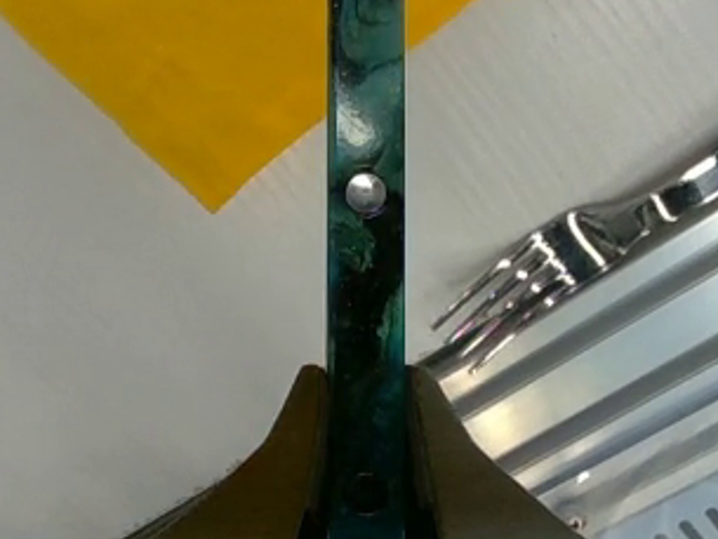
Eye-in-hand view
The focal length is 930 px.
Camera distance of the surface at 125,370? A rough figure will do. Tell me briefly.
=> Close to 13 in.
Is the surface at 173,67 or the surface at 436,396 the nearer one? Tell me briefly.
=> The surface at 436,396, I think.
Is the camera more than 5 in away from the surface at 483,45? Yes or no?
=> yes
Given the surface at 344,264 and the surface at 283,158, return the one closer to the camera. Answer in a sentence.
=> The closer one is the surface at 344,264.
Estimate depth: the surface at 314,382. A rough figure will do. Answer in a sentence.
=> Its depth is about 5 in.
Determine the distance from the surface at 436,396 to the surface at 283,158. A rough figure will do. Tell me briefly.
=> About 7 in apart.
Now find how far the surface at 173,67 is from the surface at 125,370. A rough figure will do. Tell me briefly.
=> approx 5 in
